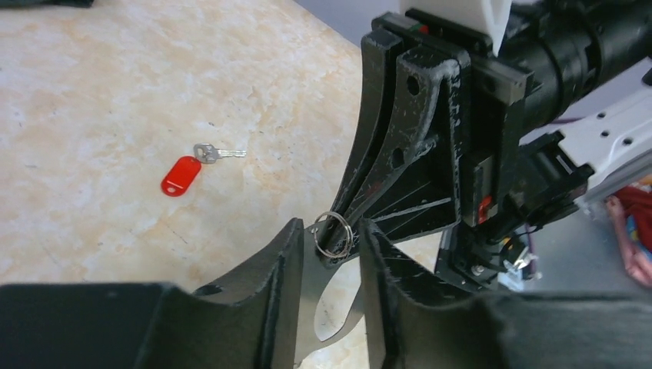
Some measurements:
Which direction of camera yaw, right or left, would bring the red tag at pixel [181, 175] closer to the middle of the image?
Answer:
Left
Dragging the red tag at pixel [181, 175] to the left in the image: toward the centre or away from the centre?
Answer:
Away from the centre
